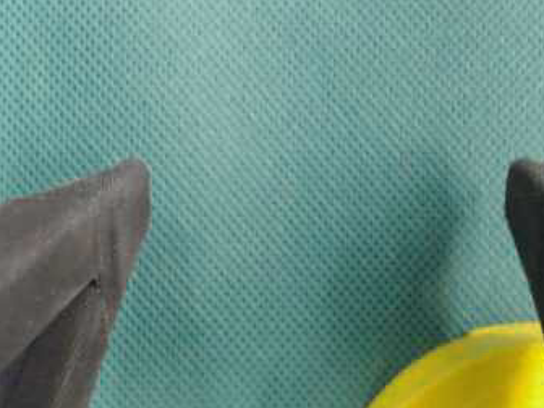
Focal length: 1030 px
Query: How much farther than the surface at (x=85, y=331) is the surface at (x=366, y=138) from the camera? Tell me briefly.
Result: It's 3.7 cm farther away.
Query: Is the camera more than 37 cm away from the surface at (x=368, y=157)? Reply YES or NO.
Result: NO
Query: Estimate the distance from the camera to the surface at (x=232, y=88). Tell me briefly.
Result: Around 17.5 cm.
